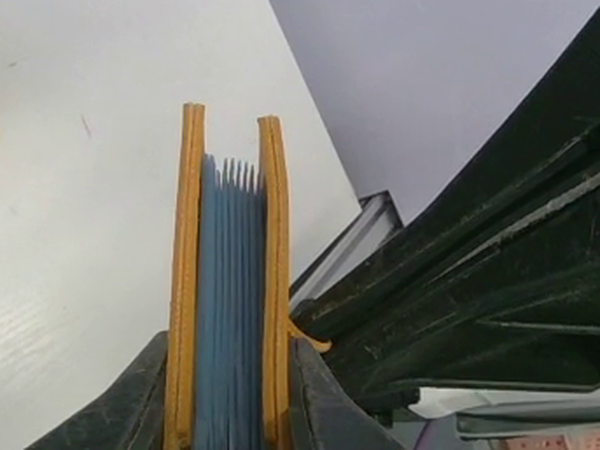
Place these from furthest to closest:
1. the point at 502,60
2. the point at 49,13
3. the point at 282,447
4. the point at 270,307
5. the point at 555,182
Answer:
the point at 502,60
the point at 49,13
the point at 555,182
the point at 270,307
the point at 282,447

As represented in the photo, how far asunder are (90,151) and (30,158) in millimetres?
53

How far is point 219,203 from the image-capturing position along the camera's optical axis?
0.126 m

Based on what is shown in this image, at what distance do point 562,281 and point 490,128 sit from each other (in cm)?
67.3

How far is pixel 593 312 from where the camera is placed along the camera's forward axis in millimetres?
169

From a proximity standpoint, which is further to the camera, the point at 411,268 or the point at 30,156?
the point at 30,156

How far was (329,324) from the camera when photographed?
158mm

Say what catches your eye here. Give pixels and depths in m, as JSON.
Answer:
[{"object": "blue-grey inner pockets", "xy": [230, 289], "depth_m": 0.119}]

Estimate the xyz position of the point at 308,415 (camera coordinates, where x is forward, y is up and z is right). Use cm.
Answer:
(9.8, -2.5, 0.1)

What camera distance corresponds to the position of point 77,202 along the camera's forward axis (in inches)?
20.90

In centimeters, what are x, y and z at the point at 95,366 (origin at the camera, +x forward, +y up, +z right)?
(51.2, -9.8, -14.1)

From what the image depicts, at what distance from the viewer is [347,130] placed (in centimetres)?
86.3

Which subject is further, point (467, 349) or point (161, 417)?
point (467, 349)

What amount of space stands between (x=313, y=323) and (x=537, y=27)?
64.4 centimetres

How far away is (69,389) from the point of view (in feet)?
1.611

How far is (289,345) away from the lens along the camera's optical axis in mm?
124

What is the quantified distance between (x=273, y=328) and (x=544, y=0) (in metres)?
0.678

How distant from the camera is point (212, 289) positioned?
0.117m
